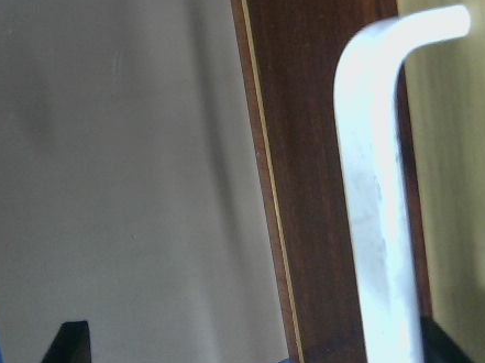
Is the target, the brass-yellow plate @ (463, 166), left or right of where the fingers are?
A) right
B) left
A
Please estimate how far the drawer @ (309, 156) lies ahead of the gripper tips along its pointing axis.
A) 5 in
B) 2 in
C) 3 in
D) 9 in
C
is the drawer @ (309, 156) on the gripper's right side
A) No
B) Yes
B
Let me know the depth of the brass-yellow plate @ (463, 166).
A) 6 in
B) 3 in
A
Homework: in the wrist camera image, how far above or below the gripper axis is the drawer @ (309, 156)?
A) down: 2 in
B) up: 2 in
B
